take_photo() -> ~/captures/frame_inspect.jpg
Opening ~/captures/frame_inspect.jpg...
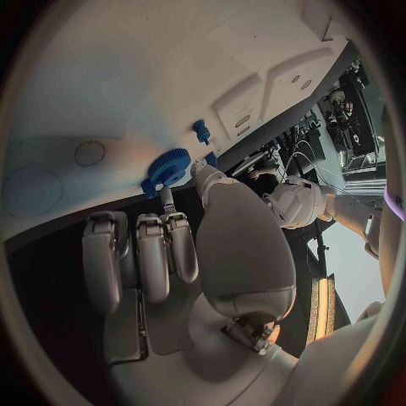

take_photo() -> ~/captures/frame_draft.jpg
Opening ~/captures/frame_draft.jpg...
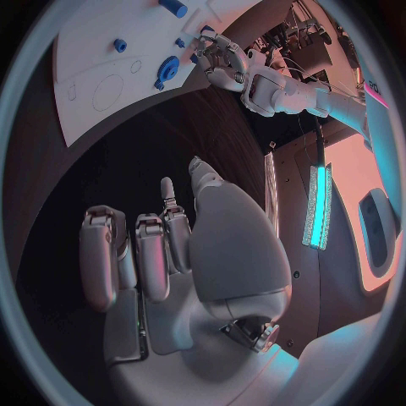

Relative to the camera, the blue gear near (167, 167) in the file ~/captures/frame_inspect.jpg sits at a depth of 0.139 m.
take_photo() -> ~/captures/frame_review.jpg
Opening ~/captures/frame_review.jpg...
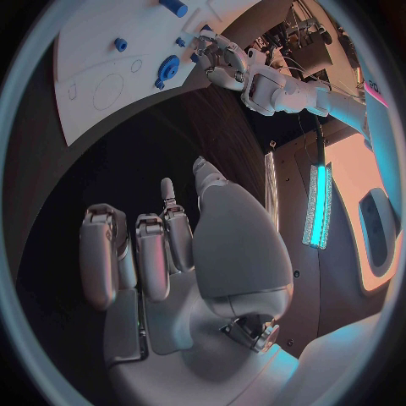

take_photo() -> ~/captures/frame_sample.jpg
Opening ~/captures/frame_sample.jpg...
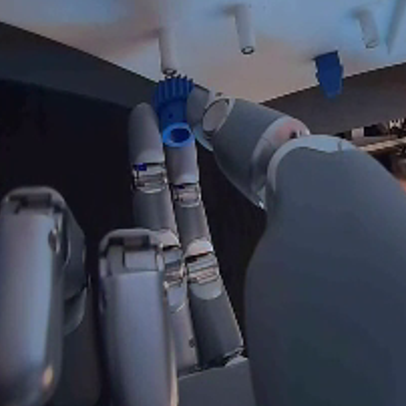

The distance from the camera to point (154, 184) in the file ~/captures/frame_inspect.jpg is 0.161 m.
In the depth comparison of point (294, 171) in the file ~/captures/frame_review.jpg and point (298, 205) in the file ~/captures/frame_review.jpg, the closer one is point (298, 205) in the file ~/captures/frame_review.jpg.
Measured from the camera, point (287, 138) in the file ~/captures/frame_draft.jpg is 2.280 m away.
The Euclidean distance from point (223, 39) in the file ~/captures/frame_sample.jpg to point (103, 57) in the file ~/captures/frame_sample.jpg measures 0.072 m.
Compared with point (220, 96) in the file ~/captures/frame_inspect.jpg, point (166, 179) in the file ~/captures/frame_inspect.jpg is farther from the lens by 0.057 m.
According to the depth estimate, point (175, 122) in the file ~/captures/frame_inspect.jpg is 0.092 m from the camera.
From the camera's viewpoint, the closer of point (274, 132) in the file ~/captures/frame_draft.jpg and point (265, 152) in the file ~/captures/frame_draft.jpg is point (274, 132) in the file ~/captures/frame_draft.jpg.
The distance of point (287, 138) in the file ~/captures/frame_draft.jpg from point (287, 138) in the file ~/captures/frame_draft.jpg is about 0.023 m.
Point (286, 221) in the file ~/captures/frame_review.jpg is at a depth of 1.472 m.
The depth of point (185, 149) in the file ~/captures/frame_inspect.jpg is 0.149 m.
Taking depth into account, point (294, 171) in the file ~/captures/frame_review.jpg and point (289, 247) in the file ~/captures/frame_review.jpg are 1.320 m apart.
